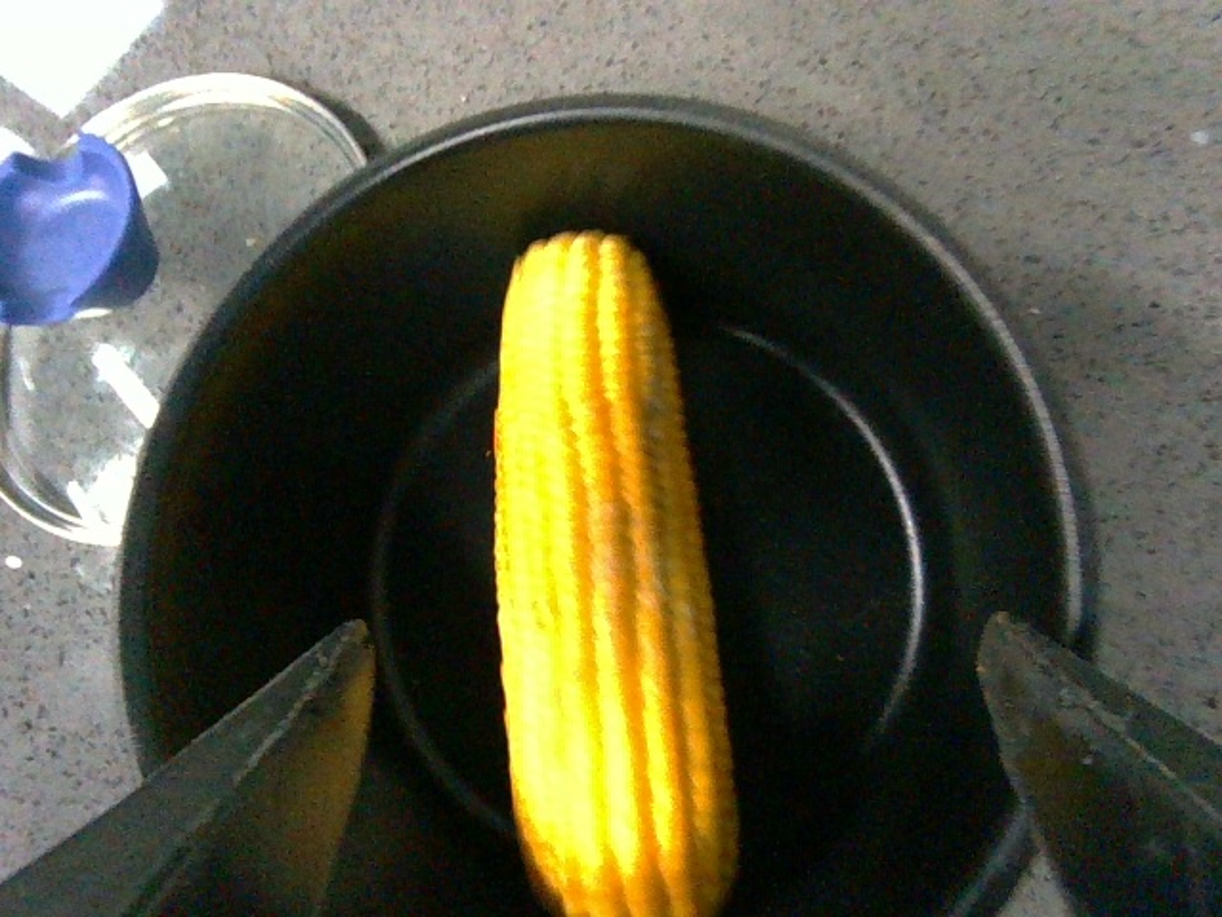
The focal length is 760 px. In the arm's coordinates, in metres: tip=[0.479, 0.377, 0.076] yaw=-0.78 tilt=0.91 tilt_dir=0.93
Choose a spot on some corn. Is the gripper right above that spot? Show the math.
Corn: pixel (625, 812)
Going straight down, the gripper lands at: (696, 682)
Offset right in the image ≈ -0.014 m
Offset up in the image ≈ -0.025 m
Image right, in the arm's axes = (cos(yaw), sin(yaw)) = (cos(-0.78), sin(-0.78)) = (0.711, -0.703)
Image up, in the arm's axes = (-sin(yaw), cos(yaw)) = (0.703, 0.711)
Move = offset right × image right + offset up × image up = -0.014 × (0.711, -0.703) + (-0.025) × (0.703, 0.711) = (-0.028, -0.008) m
Target = tip + move = (0.479, 0.377) + (-0.028, -0.008) = (0.451, 0.369) m
Length of the move = √((-0.028)² + (-0.008)²) = 0.029 m
Lined up (within 0.02 m)? 0.029 ≥ 0.02, so no
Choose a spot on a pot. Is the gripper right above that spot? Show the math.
Pot: pixel (884, 478)
Going straight down, the gripper lands at: (696, 682)
Offset right in the image ≈ 0.047 m
Offset up in the image ≈ 0.052 m
Image right, in the arm's axes = (cos(yaw), sin(yaw)) = (cos(-0.78), sin(-0.78)) = (0.711, -0.703)
Image up, in the arm's axes = (-sin(yaw), cos(yaw)) = (0.703, 0.711)
Move = offset right × image right + offset up × image up = 0.047 × (0.711, -0.703) + 0.052 × (0.703, 0.711) = (0.070, 0.004) m
Target = tip + move = (0.479, 0.377) + (0.070, 0.004) = (0.549, 0.381) m
Length of the move = √(0.070² + 0.004²) = 0.070 m
Lined up (within 0.02 m)? 0.070 ≥ 0.02, so no
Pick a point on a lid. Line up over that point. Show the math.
Lid: pixel (231, 153)
Going straight down, the gripper lands at: (696, 682)
Offset right in the image ≈ -0.158 m
Offset up in the image ≈ 0.181 m
Image right, in the arm's axes = (cos(yaw), sin(yaw)) = (cos(-0.78), sin(-0.78)) = (0.711, -0.703)
Image up, in the arm's axes = (-sin(yaw), cos(yaw)) = (0.703, 0.711)
Move = offset right × image right + offset up × image up = -0.158 × (0.711, -0.703) + 0.181 × (0.703, 0.711) = (0.015, 0.240) m
Target = tip + move = (0.479, 0.377) + (0.015, 0.240) = (0.494, 0.617) m
Length of the move = √(0.015² + 0.240²) = 0.240 m
Lined up before moving (within 0.02 m)? 0.240 ≥ 0.02, so no
